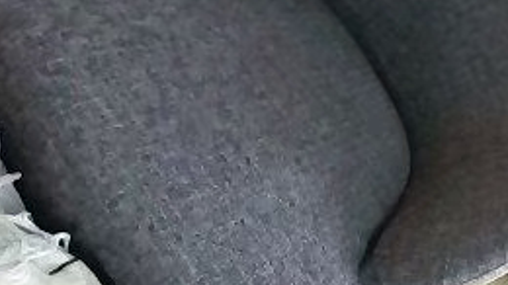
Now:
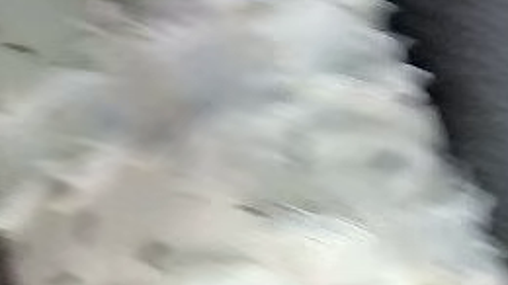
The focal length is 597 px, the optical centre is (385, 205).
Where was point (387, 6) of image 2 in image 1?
[13, 179]
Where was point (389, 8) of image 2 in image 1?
[17, 180]
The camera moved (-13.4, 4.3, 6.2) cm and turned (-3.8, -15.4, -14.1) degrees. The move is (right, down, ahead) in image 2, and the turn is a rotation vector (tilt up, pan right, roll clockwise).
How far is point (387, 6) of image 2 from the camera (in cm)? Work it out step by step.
Match in image 1: (13, 179)
Lens distortion: small
Without the rotation = (13, 179) rotated by (3.8, 15.4, 14.1) degrees = (224, 82)
Parallax in x = 224 - 387 = -163 px
Pixels from centre = 224 - 385 = -161 px
Depth = (focal length * move right - pixels from centre * move ahead) / parallax = (597 * (-13.4) - (-161) * 6.2) / (-163) = (-7999.8 - (-998.2)) / (-163) = -7001.6 / (-163) = 43.0 cm
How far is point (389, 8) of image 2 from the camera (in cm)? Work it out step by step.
Match in image 1: (17, 180)
Lens distortion: small
Without the rotation = (17, 180) rotated by (3.8, 15.4, 14.1) degrees = (227, 84)
Parallax in x = 227 - 389 = -162 px
Pixels from centre = 227 - 385 = -158 px
Depth = (focal length * move right - pixels from centre * move ahead) / parallax = (597 * (-13.4) - (-158) * 6.2) / (-162) = (-7999.8 - (-979.6)) / (-162) = -7020.2 / (-162) = 43.3 cm
